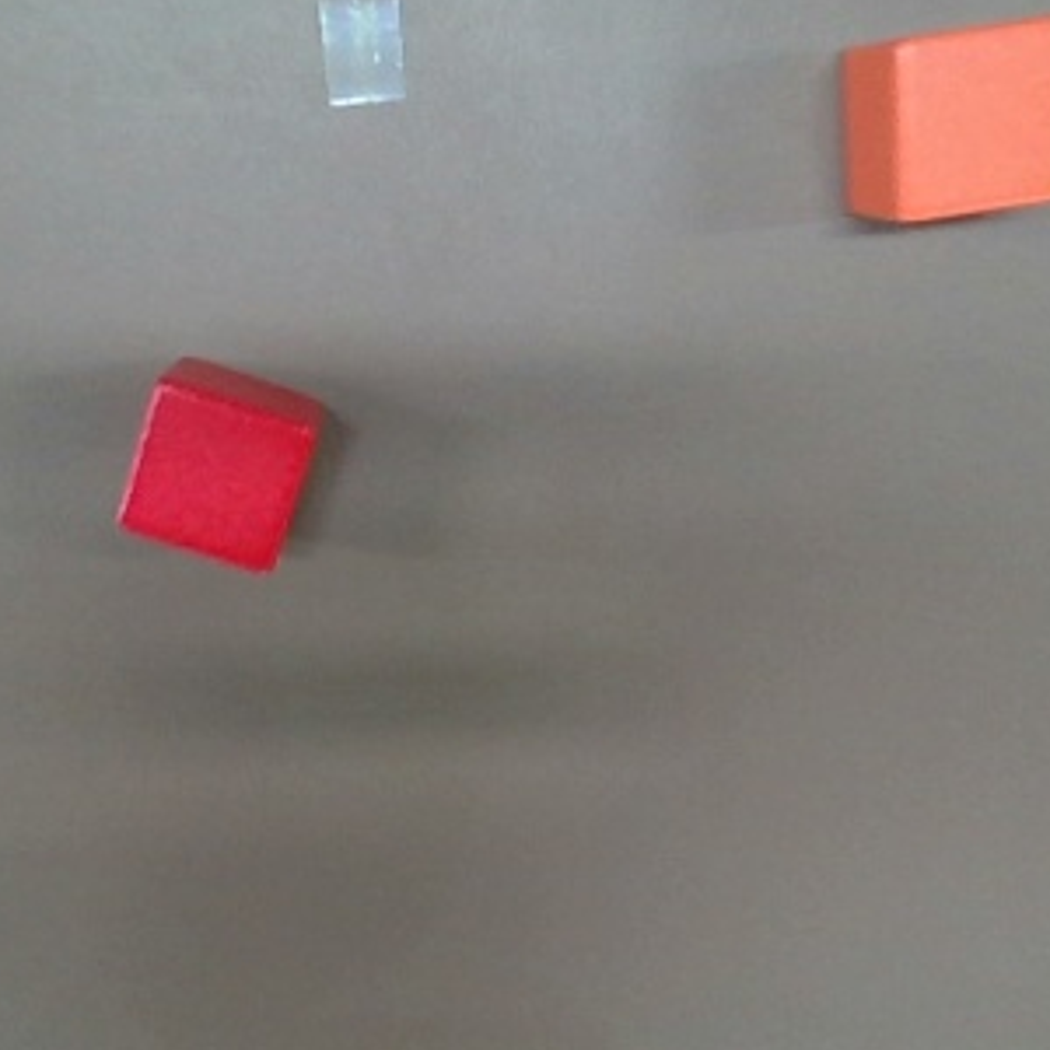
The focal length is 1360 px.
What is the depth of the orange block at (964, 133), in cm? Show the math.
Real size ≈ 4.9 cm
Edges: (950, 34), (976, 210)
Apparent size = √((976 − 950)² + (210 − 34)²) = 178 px
Depth = focal length × real size ÷ apparent size = 1360 × 4.9 ÷ 178 = 37.4 cm
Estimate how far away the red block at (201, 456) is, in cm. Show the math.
Real size ≈ 4.8 cm
Edges: (142, 437), (298, 489)
Apparent size = √((298 − 142)² + (489 − 437)²) = 164 px
Depth = focal length × real size ÷ apparent size = 1360 × 4.8 ÷ 164 = 39.8 cm
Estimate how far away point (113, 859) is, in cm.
50.0
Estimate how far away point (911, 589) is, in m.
0.472
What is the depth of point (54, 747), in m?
0.484
